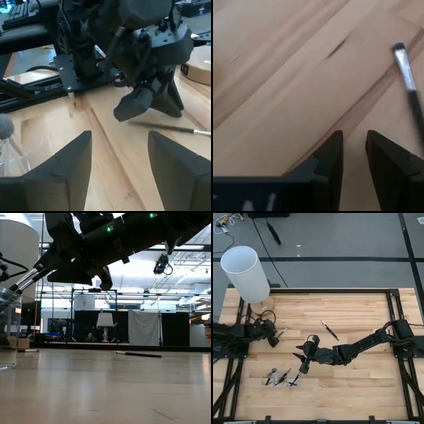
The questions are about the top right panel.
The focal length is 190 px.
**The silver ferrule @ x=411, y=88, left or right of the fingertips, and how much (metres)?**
0.035 metres to the right to line up with the silver ferrule @ x=411, y=88.

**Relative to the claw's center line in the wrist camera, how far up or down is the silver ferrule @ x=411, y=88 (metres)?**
About 0.026 metres up.

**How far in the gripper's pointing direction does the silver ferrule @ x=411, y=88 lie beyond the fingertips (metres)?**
0.019 metres from the fingertips.

